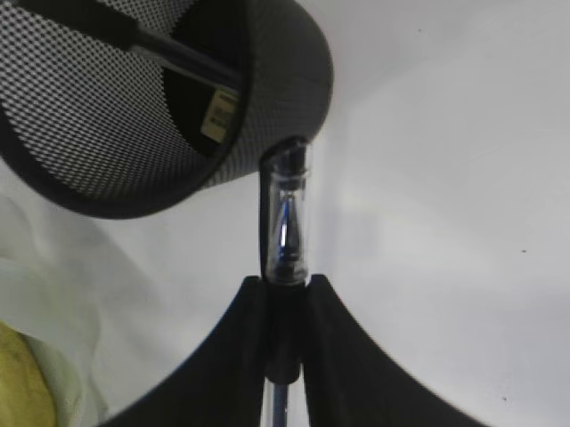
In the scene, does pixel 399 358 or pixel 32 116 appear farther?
pixel 399 358

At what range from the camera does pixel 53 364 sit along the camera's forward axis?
0.265 m

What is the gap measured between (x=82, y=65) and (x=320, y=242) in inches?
4.82

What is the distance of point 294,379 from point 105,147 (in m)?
0.097

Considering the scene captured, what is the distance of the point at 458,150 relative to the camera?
18.2 cm

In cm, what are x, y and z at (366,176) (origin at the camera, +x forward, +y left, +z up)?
(19.5, -3.6, 0.9)

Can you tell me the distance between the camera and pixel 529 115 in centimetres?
17.2

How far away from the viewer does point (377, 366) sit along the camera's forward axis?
0.075 m

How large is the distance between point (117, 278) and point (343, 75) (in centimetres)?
16.7

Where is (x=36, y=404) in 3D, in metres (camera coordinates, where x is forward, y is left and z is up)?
(0.254, 0.145, -0.120)

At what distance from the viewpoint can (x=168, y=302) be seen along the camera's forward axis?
241 millimetres

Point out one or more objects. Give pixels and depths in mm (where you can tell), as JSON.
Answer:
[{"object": "small pale-labelled block", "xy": [219, 111], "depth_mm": 195}, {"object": "dark rod", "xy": [99, 21], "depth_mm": 120}, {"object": "black mesh pen holder", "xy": [133, 98]}]

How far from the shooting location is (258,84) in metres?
0.099

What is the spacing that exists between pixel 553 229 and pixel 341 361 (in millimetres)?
141

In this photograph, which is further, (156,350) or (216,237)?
(156,350)

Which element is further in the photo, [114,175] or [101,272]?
[101,272]

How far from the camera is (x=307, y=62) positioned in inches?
5.69

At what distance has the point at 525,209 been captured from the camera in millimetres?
179
